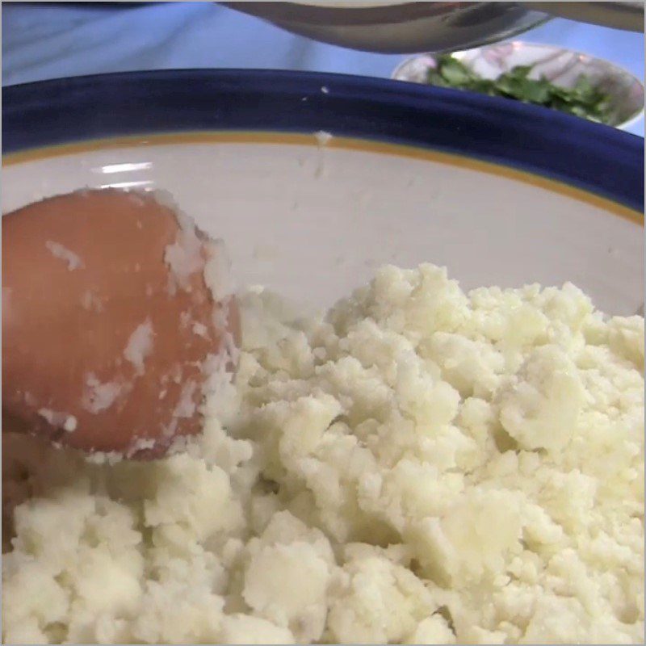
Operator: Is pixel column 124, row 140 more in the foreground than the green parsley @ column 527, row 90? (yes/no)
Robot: yes
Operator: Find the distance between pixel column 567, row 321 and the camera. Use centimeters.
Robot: 35.8 cm
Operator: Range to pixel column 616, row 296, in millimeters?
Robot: 380 mm
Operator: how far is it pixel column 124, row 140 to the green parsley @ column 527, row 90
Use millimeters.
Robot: 185 mm
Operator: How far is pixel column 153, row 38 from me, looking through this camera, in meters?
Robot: 0.532 m
